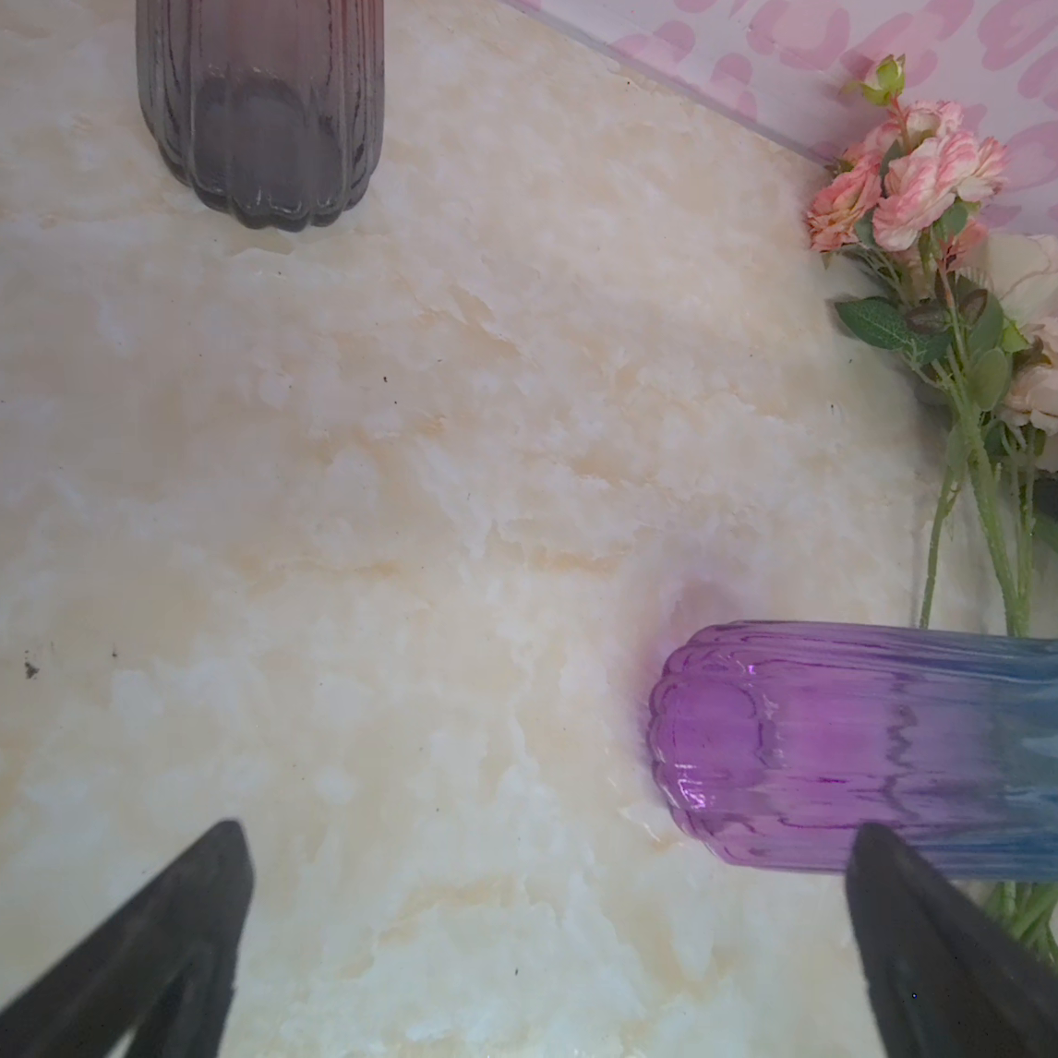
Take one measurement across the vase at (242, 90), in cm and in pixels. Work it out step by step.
Actual span: about 9.9 cm
Edge pixels: (138, 90), (382, 90)
Span in the image = 382 - 138 = 244 px
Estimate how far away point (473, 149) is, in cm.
36.9
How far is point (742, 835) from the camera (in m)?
0.263
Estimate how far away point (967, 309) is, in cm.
43.8
